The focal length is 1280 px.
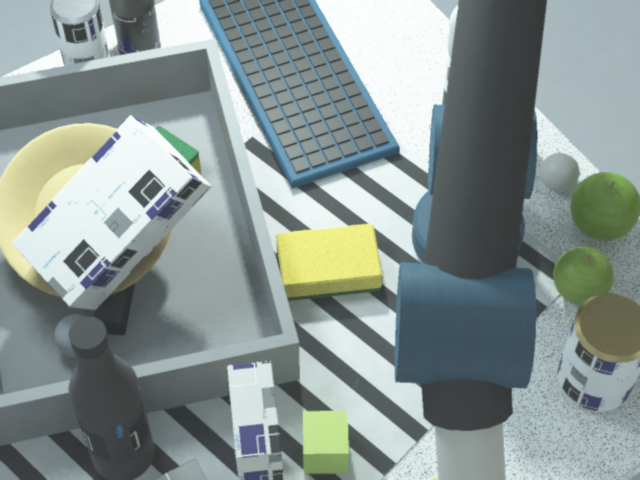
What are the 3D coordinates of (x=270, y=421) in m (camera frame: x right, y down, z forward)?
(-0.040, 0.148, 1.040)

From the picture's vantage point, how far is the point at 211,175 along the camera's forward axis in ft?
4.61

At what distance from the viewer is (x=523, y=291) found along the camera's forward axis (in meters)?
0.91

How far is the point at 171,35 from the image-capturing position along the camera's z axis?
152.8 cm

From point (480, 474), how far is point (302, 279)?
395 millimetres

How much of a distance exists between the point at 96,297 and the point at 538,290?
0.45 metres

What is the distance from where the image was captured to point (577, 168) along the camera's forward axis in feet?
4.51

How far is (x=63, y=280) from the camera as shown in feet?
4.00

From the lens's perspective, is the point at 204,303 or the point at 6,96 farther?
the point at 6,96

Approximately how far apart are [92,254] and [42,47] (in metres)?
1.37

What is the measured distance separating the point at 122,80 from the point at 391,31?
333 mm

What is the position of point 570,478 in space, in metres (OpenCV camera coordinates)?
(0.238, 0.226, 1.212)

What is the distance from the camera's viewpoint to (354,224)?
1373 millimetres

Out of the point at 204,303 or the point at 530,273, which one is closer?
the point at 530,273

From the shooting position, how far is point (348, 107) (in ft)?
4.73

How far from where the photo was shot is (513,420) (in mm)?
1245

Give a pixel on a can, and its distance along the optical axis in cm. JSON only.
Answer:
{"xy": [602, 353], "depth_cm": 116.2}

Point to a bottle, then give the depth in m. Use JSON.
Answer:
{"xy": [108, 405], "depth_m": 1.086}
